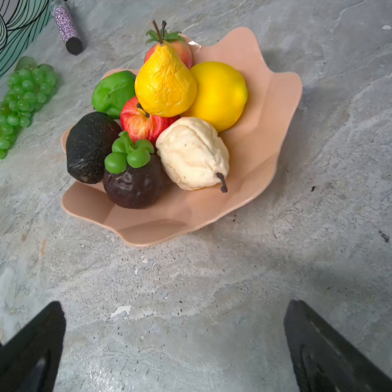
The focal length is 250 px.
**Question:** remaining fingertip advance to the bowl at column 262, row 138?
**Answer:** Around 6.2 inches to go.

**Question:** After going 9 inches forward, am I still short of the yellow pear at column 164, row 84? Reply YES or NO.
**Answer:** NO

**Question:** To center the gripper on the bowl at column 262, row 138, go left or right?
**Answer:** It's right for the bowl at column 262, row 138.

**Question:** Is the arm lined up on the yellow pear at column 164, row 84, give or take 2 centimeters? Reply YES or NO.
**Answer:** NO

